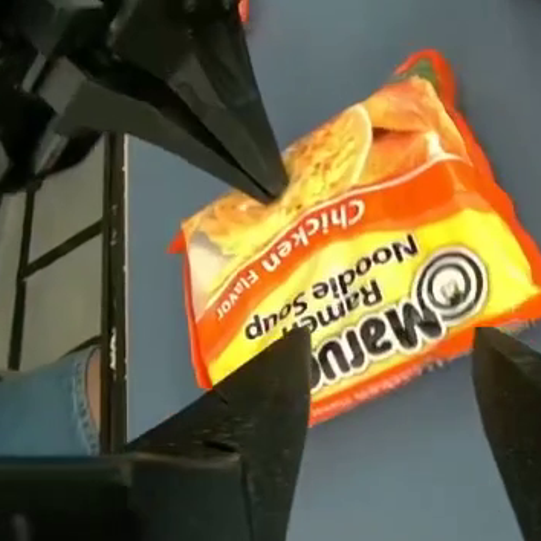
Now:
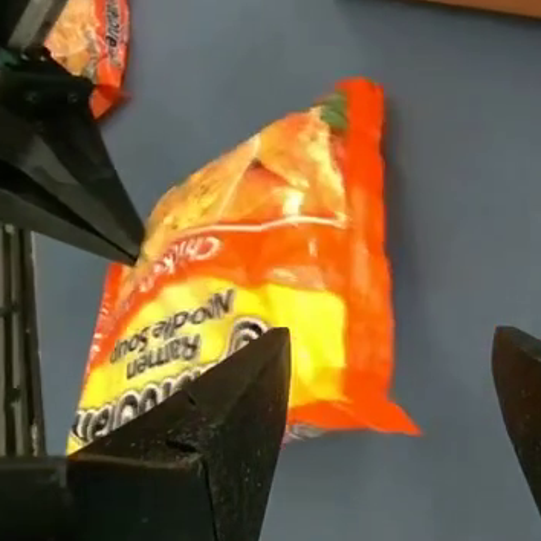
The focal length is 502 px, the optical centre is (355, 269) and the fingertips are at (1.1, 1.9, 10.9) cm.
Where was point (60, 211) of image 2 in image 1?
[201, 135]
